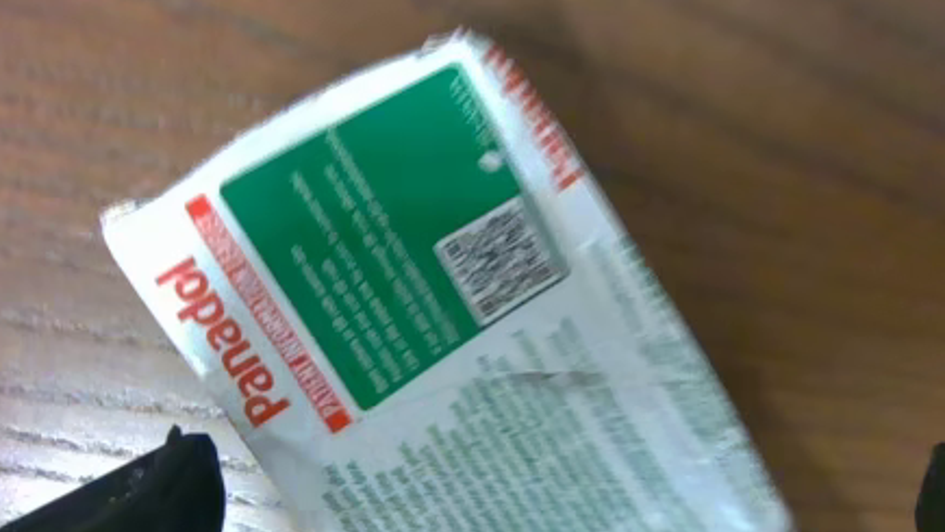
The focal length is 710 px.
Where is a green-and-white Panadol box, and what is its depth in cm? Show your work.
Location: (398, 287)
Edges: (302, 523), (666, 295)
Apparent size = √((666 - 302)² + (523 - 295)²) = 430 px
Physical size ≈ 5.8 cm
Depth = focal length · physical size / apparent size = 710 · 5.8 / 430 = 9.6 cm
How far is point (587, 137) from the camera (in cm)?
11.9
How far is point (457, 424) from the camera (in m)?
0.093
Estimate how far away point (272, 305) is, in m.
0.087
